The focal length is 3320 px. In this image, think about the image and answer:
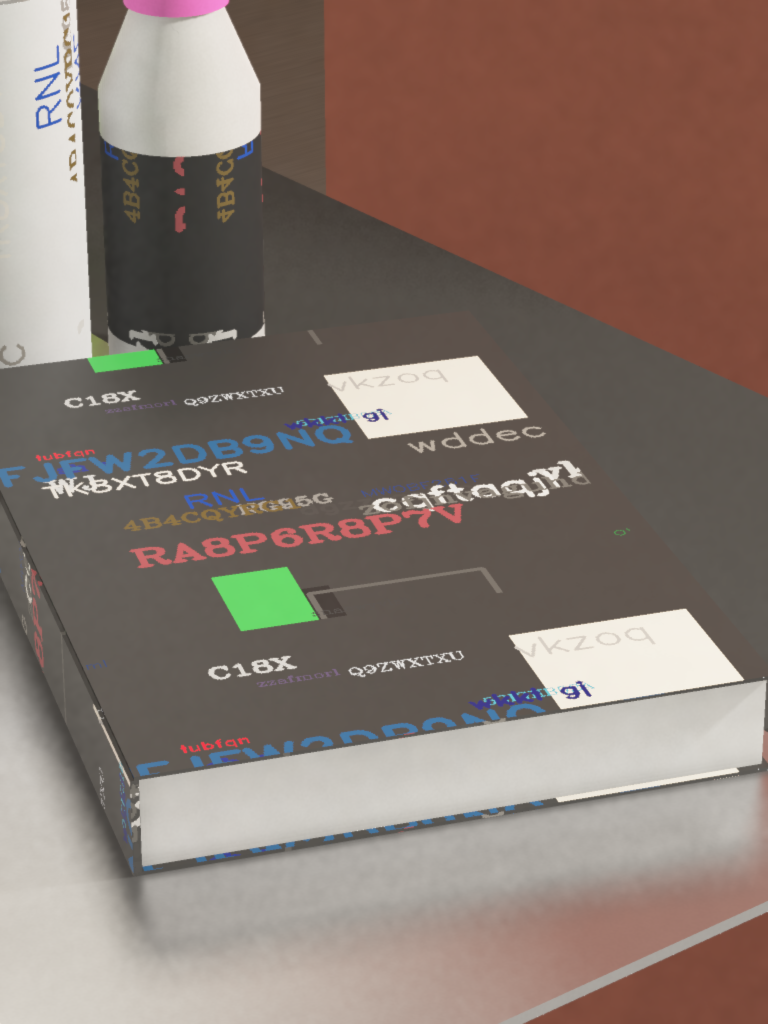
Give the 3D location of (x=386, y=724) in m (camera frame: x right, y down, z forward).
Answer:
(0.001, 0.048, 0.757)

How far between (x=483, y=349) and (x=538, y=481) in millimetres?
86

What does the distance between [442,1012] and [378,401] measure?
0.25 metres

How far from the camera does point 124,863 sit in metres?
0.75

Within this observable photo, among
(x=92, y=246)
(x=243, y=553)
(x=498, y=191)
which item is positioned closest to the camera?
(x=243, y=553)

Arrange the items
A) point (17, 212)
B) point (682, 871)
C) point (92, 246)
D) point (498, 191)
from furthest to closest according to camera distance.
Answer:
point (498, 191) > point (92, 246) > point (17, 212) > point (682, 871)

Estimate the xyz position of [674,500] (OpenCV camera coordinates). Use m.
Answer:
(0.081, -0.003, 0.924)

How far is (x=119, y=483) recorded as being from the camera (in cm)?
86.9

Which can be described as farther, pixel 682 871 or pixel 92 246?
pixel 92 246

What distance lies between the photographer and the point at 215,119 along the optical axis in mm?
942

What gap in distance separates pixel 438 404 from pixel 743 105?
12.56 inches

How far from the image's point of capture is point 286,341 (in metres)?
0.95

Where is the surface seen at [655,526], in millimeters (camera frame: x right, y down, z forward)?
(74, 4, 910)

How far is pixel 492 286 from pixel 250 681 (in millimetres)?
315

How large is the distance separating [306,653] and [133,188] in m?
0.21

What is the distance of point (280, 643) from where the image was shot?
791mm

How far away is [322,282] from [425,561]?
0.830 feet

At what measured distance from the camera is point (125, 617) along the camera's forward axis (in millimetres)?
803

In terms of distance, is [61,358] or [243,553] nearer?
[243,553]

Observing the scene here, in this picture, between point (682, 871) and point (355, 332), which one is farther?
point (355, 332)

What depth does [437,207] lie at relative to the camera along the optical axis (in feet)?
4.42

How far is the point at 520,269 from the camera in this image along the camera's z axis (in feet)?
4.32

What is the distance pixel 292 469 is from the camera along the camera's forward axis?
876 millimetres
